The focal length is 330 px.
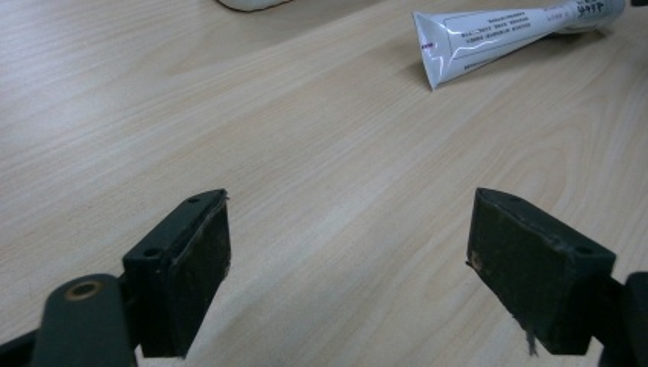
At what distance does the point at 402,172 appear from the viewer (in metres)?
0.166

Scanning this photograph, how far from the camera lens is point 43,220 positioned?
12.9cm

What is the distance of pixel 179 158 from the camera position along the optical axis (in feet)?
0.507

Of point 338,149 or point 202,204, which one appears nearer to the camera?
point 202,204

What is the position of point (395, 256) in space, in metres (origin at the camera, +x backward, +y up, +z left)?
(-0.139, -0.030, -0.030)

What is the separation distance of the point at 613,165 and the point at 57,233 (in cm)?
27.7

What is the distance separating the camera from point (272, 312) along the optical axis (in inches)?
4.74

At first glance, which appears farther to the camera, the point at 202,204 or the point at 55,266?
the point at 55,266

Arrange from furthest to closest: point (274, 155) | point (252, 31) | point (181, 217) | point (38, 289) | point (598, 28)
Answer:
point (598, 28), point (252, 31), point (274, 155), point (38, 289), point (181, 217)

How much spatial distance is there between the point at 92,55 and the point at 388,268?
200mm

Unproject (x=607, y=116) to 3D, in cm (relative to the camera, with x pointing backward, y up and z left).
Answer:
(-21.3, 4.3, -18.3)

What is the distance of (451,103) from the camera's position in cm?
20.2

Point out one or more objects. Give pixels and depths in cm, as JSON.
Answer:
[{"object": "tube", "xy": [495, 29], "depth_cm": 20.7}]

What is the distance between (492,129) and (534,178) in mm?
37

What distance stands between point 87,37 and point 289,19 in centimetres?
12.7

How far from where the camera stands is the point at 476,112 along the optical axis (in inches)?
7.87

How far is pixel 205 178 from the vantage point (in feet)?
0.492

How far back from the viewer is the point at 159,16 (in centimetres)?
22.0
